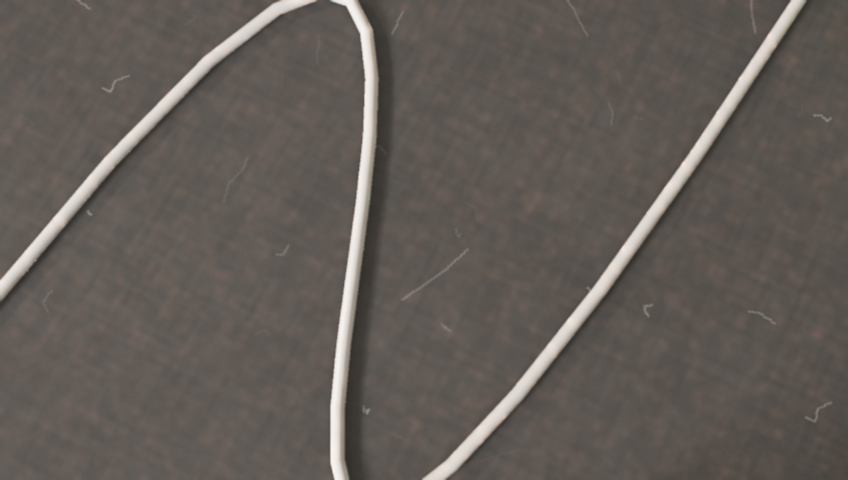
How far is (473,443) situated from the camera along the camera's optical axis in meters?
0.430

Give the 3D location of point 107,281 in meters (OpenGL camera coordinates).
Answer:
(-0.102, -0.013, -0.451)

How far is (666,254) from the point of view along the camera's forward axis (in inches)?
18.02

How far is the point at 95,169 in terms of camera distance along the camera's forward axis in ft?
1.513

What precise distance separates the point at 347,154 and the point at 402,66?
0.125 feet

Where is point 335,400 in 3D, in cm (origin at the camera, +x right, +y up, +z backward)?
(-2.8, -5.0, -43.4)

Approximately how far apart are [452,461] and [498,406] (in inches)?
0.90

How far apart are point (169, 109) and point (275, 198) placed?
0.158 ft

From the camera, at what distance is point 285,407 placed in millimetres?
438

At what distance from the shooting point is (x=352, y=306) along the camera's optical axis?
445 mm

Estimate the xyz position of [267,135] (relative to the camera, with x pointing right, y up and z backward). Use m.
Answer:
(-0.053, 0.035, -0.470)

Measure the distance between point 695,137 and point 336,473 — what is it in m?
0.166

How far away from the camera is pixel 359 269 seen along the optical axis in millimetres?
451

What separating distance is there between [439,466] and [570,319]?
0.063 m

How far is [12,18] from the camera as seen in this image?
19.07 inches

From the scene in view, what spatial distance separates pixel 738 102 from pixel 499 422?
0.456 ft

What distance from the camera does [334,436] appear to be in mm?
430

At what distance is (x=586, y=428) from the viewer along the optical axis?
0.437 meters
